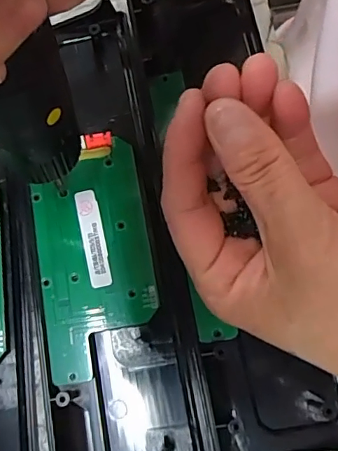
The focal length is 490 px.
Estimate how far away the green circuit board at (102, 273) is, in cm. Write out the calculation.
Edges: (108, 132), (55, 385)
True span ~ 12.7 cm
Apparent span = sqrt((108 - 55)**2 + (385 - 132)**2) = 258 px
Depth = focal length * true span / apparent span = 490 * 12.7 / 258 = 24.1 cm
